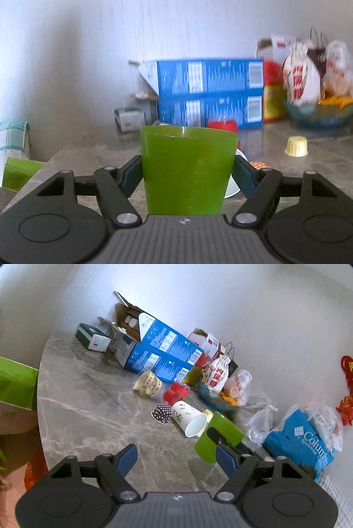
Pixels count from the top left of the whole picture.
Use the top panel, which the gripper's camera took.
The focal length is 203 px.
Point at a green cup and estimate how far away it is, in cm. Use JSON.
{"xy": [188, 169], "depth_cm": 11.0}
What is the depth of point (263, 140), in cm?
45.6
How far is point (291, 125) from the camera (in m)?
0.555
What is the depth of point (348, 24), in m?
0.656
